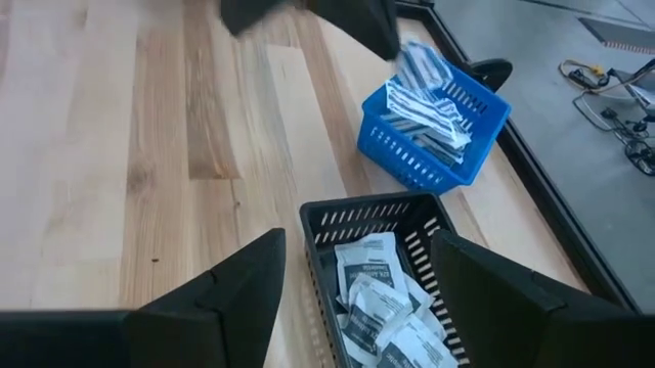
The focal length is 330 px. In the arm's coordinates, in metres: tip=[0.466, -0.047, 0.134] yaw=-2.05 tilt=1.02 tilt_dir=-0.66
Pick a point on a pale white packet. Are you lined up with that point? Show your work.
Pale white packet: pixel (415, 349)
Spot straight below the gripper: (283, 334)
Offset right in the picture: about 0.086 m
Offset up in the picture: about -0.006 m
Picture right, in the arm's axes = (cos(yaw), sin(yaw)) = (cos(-2.05), sin(-2.05)) = (-0.461, -0.887)
Picture up, in the arm's axes = (-sin(yaw), cos(yaw)) = (0.887, -0.461)
Move = offset right * picture right + offset up * picture up = 0.086 * (-0.461, -0.887) + (-0.006) * (0.887, -0.461) = (-0.045, -0.074) m
Goal = tip + move = (0.466, -0.047) + (-0.045, -0.074) = (0.421, -0.121) m
Distance to move = sqrt((-0.045)^2 + (-0.074)^2) = 0.087 m
Lined up (within 0.02 m)? 0.087 >= 0.02, so no
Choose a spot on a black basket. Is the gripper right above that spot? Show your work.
Black basket: pixel (407, 214)
Spot straight below the gripper: (283, 334)
Offset right in the picture: about 0.087 m
Offset up in the picture: about 0.089 m
Picture right, in the arm's axes = (cos(yaw), sin(yaw)) = (cos(-2.05), sin(-2.05)) = (-0.461, -0.887)
Picture up, in the arm's axes = (-sin(yaw), cos(yaw)) = (0.887, -0.461)
Move = offset right * picture right + offset up * picture up = 0.087 * (-0.461, -0.887) + 0.089 * (0.887, -0.461) = (0.039, -0.118) m
Goal = tip + move = (0.466, -0.047) + (0.039, -0.118) = (0.505, -0.165) m
Distance to move = sqrt(0.039^2 + (-0.118)^2) = 0.124 m
Lined up (within 0.02 m)? 0.124 >= 0.02, so no
